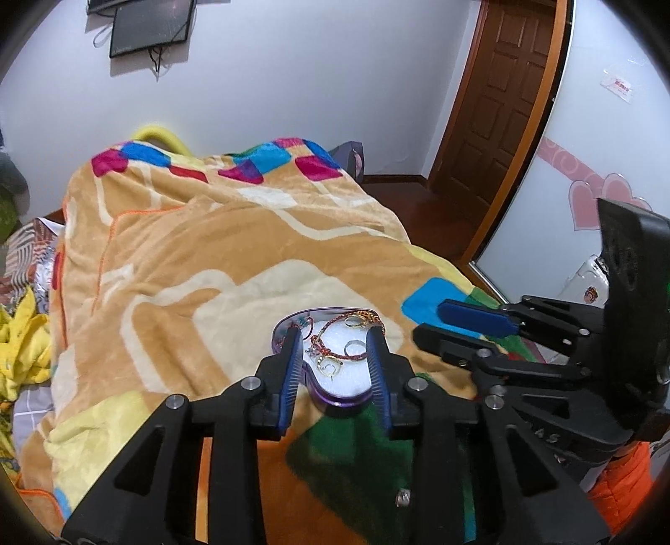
> Give me the depth of the spot at (310,164). I need it in centimetres. Round it.
67 cm
> If you measured straight from the spot at (300,217) to the spot at (408,189) with a ruler, what would you get? I need it in centimetres. Round it.
187 cm
> Answer this for the image: the spot at (509,334) closer to the camera than the spot at (347,406)? True or false?
true
> The spot at (260,129) vs the spot at (300,217), which is nearer the lens?
the spot at (300,217)
> How far is it from the spot at (413,110) over to the spot at (347,406)? I need it in centimetres. Round it.
200 cm
